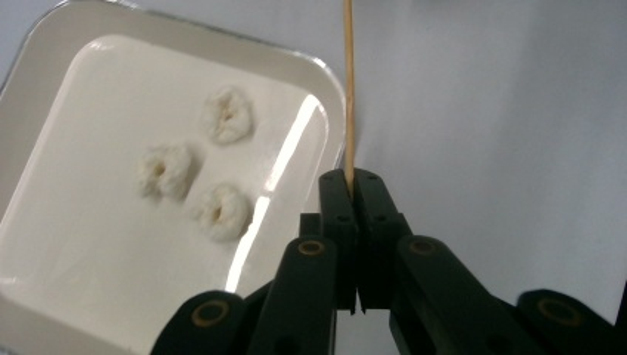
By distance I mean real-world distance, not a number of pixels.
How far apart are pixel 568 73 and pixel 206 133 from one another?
0.162 meters

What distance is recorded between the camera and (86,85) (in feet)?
0.512

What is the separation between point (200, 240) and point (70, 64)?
4.32 inches

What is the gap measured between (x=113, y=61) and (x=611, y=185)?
231 millimetres

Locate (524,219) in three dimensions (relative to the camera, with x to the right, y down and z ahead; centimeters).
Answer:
(8.8, 1.8, 13.3)

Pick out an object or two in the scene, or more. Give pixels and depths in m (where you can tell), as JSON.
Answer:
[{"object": "square white dish", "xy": [45, 89], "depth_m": 0.151}, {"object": "thin wooden skewer", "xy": [349, 89]}]

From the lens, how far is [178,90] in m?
0.151

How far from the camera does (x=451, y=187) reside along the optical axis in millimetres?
137

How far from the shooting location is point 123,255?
0.474 ft

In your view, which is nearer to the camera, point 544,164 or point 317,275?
point 317,275

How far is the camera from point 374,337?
0.133 meters

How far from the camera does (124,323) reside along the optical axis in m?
0.141

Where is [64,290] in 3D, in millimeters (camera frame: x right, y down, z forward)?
(-114, 51, 145)

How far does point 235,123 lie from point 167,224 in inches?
2.16

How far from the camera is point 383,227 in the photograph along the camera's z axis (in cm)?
7.6

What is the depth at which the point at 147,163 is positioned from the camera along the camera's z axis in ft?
0.459

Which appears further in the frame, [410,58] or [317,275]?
[410,58]
